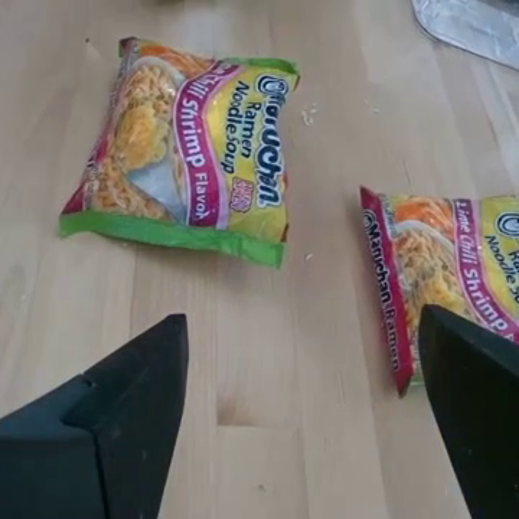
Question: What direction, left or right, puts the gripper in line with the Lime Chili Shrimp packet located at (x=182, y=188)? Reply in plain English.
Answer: For alignment with the Lime Chili Shrimp packet located at (x=182, y=188), the direction of travel is left.

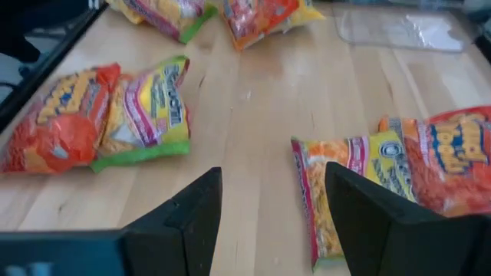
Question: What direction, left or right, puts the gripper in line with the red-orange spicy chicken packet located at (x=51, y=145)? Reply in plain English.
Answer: For alignment with the red-orange spicy chicken packet located at (x=51, y=145), the direction of travel is left.

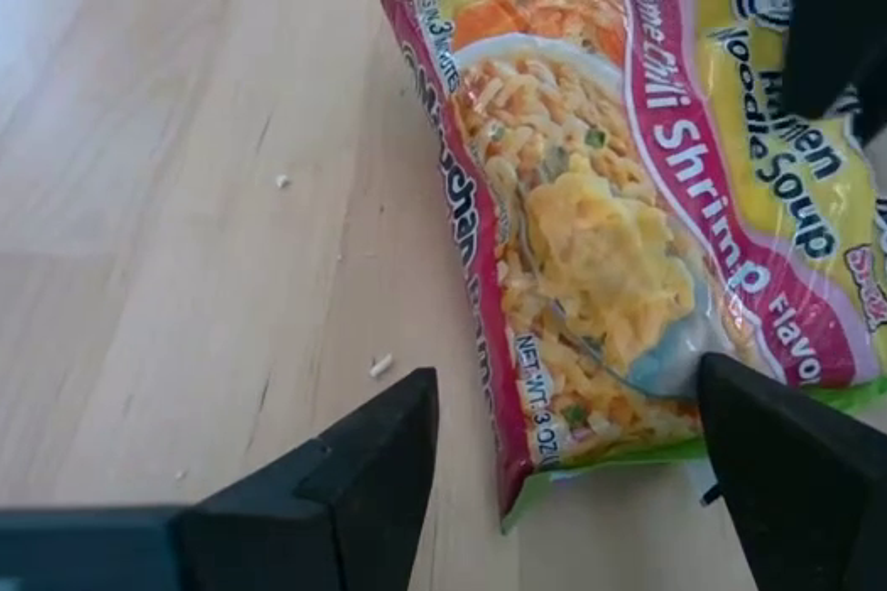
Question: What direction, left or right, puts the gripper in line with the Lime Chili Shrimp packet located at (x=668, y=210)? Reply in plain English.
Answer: For alignment with the Lime Chili Shrimp packet located at (x=668, y=210), the direction of travel is right.

